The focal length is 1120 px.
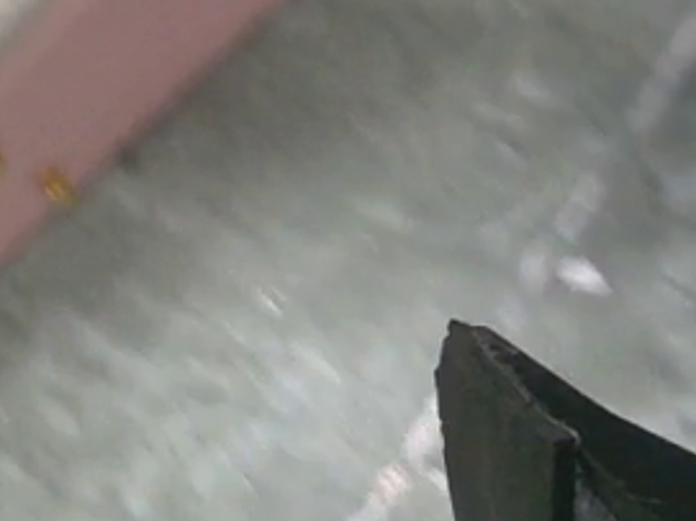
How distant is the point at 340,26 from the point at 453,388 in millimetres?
150

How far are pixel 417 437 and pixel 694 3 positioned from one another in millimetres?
117

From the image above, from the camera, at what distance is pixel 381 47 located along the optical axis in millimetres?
265

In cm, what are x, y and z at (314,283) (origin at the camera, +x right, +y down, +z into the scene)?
(-0.9, 0.6, 27.9)

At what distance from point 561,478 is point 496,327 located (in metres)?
0.171

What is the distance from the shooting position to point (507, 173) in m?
0.260

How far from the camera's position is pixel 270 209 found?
0.280m

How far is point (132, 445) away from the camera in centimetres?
30.2

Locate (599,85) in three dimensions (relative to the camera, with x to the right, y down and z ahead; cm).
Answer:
(5.5, -3.9, 25.0)

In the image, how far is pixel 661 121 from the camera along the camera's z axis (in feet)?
0.810

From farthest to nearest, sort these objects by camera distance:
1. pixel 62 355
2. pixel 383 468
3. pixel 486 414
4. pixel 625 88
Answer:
pixel 62 355 → pixel 383 468 → pixel 625 88 → pixel 486 414

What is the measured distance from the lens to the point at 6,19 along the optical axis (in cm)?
21.4

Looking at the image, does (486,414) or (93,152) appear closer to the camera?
(486,414)

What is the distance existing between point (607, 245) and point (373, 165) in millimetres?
57

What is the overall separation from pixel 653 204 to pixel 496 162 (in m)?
0.035

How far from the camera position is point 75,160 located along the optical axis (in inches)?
10.91

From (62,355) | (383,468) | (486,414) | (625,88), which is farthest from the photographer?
(62,355)

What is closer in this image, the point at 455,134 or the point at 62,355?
the point at 455,134

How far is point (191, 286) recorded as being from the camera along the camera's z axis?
0.954 feet

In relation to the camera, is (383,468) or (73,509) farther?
(73,509)

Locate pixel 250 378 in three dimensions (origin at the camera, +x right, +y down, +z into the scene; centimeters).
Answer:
(-2.6, 3.0, 28.8)

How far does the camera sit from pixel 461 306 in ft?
0.875

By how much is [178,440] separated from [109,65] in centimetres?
10.8
